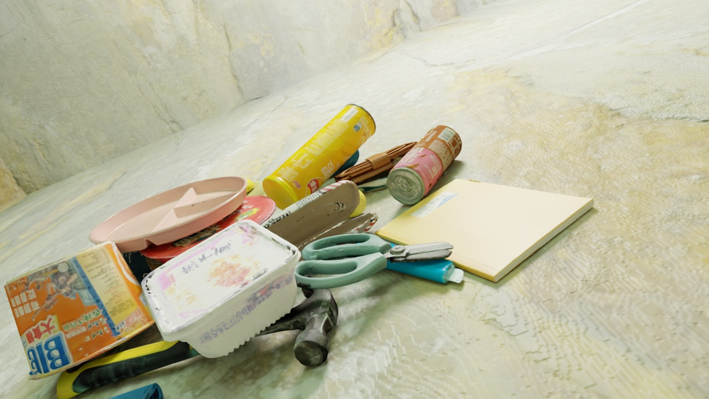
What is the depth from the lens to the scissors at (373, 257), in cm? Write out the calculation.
Edge pixels: (296, 279), (461, 270)
Real size across the line of sight ≈ 17.7 cm
Size in pixels = √((461 − 296)² + (279 − 270)²) = 165 px
Focal length ≈ 510 px
Distance from the camera = focal length × real size / size in pixels = 510 × 17.7 / 165 = 54.7 cm
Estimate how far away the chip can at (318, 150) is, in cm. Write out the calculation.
Edge pixels: (273, 200), (369, 113)
Real size across the line of sight ≈ 21.1 cm
Size in pixels = √((369 − 273)² + (200 − 113)²) = 130 px
Distance from the camera = focal length × real size / size in pixels = 510 × 21.1 / 130 = 82.8 cm
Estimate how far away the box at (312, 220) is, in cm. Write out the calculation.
Edge pixels: (266, 228), (355, 184)
Real size across the line of sight ≈ 12.2 cm
Size in pixels = √((355 − 266)² + (228 − 184)²) = 99 px
Distance from the camera = focal length × real size / size in pixels = 510 × 12.2 / 99 = 62.8 cm
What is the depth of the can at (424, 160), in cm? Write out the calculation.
Edge pixels: (453, 129), (395, 198)
Real size across the line of sight ≈ 12.8 cm
Size in pixels = √((453 − 395)² + (198 − 129)²) = 90 px
Distance from the camera = focal length × real size / size in pixels = 510 × 12.8 / 90 = 72.5 cm
